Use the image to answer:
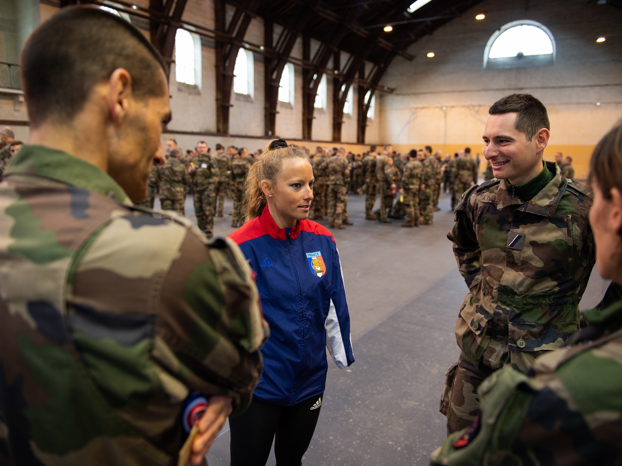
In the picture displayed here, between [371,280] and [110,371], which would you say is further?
[371,280]

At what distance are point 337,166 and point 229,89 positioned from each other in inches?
325

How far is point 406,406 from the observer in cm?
292

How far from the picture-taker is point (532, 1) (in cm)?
2208

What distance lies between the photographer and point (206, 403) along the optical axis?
84 centimetres

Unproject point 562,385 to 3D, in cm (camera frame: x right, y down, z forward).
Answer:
(41, 25, 71)

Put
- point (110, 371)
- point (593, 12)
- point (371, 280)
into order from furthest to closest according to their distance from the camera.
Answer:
point (593, 12)
point (371, 280)
point (110, 371)

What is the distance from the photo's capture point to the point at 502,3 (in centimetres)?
2266

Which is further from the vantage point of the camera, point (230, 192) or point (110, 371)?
point (230, 192)

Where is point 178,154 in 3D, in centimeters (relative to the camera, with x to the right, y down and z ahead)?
(-285, -168, 924)

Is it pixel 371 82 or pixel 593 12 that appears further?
pixel 371 82

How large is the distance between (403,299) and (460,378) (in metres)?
3.17

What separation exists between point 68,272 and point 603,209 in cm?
94

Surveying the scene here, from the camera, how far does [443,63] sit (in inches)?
985

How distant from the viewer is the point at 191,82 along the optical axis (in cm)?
1564

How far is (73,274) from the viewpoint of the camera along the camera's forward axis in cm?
70

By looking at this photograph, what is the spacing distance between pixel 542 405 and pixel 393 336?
3403mm

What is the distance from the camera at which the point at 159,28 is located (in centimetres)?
1343

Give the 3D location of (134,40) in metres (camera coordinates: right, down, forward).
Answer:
(-0.37, -0.40, 0.89)

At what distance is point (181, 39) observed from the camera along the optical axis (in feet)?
49.8

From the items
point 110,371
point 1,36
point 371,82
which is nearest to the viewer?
point 110,371

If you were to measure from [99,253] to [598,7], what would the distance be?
27.1m

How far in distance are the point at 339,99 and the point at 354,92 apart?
7.91 feet
